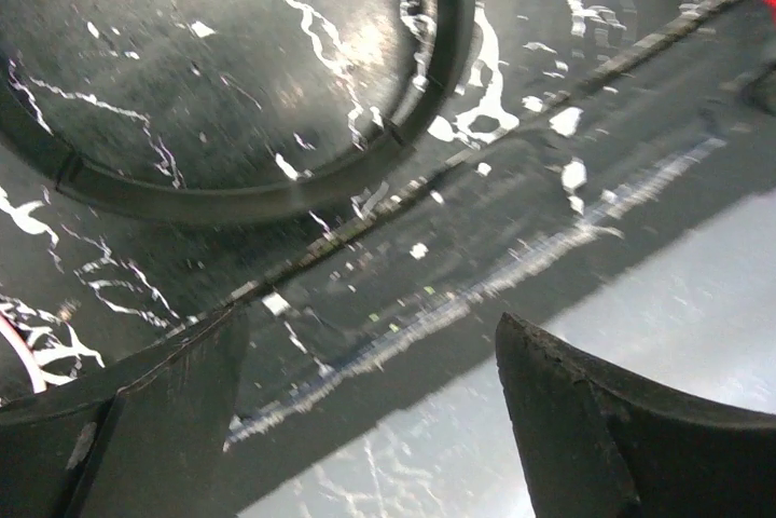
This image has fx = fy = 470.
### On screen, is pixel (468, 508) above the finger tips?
No.

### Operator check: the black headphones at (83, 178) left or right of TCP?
Left.

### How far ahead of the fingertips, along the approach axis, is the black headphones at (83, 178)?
51 mm.

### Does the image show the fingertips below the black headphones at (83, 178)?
Yes.

